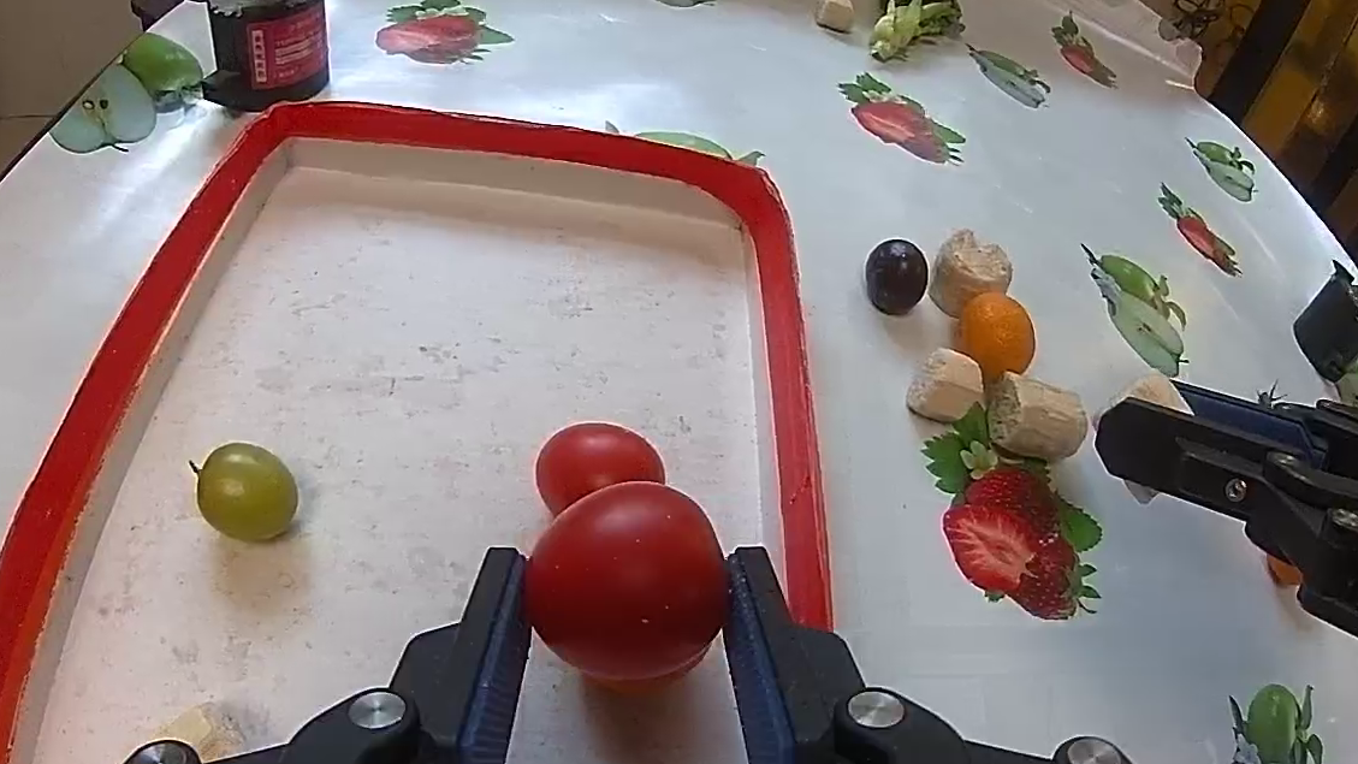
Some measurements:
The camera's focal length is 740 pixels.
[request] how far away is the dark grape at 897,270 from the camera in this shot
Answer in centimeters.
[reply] Maybe 27.3 centimeters.
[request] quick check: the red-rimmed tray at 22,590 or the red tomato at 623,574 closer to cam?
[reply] The red tomato is closer to the camera.
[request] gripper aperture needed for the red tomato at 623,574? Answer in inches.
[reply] It's about 1.2 inches across.
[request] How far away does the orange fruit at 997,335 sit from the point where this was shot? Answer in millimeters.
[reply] 251 millimeters.
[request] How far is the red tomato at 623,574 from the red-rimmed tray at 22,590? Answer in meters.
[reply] Just about 0.160 meters.
